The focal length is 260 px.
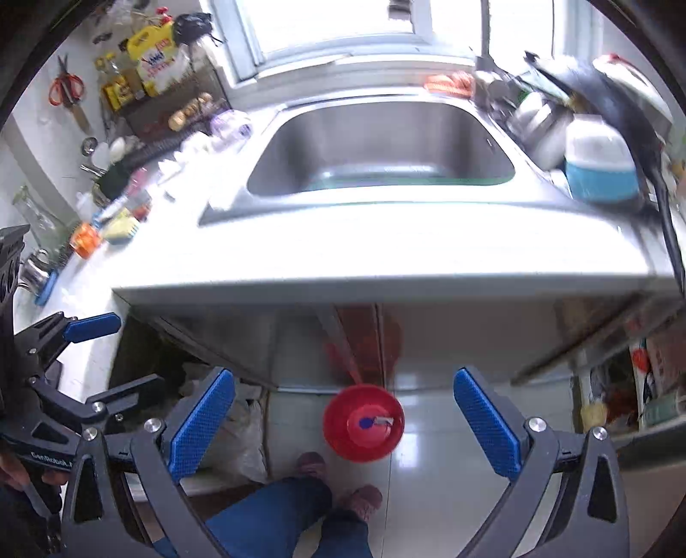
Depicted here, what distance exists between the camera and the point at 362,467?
2.417 ft

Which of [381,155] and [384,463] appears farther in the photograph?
[384,463]

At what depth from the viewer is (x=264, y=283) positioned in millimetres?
237

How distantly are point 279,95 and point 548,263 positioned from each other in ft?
2.266

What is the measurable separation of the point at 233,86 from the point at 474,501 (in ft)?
4.845

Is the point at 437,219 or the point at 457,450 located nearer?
the point at 437,219

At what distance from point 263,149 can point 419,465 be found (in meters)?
0.964

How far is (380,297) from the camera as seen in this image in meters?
0.240

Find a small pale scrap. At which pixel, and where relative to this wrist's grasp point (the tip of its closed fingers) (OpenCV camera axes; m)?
(382, 421), offset (0.124, 0.371, 0.632)

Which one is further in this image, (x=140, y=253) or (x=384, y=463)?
(x=384, y=463)

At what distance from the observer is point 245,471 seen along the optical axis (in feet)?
2.097

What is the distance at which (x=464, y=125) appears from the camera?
419 millimetres

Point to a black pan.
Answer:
(622, 112)

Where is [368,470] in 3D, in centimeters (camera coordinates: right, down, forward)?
(8.5, 58.9, 72.9)

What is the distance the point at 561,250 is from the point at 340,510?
0.840m

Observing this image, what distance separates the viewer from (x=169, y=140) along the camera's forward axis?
0.485 meters

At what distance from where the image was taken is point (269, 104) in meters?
0.545

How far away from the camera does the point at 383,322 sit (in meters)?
0.397

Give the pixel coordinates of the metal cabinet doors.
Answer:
[300,344]

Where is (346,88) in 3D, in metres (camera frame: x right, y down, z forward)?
(0.009, -0.509, 0.509)
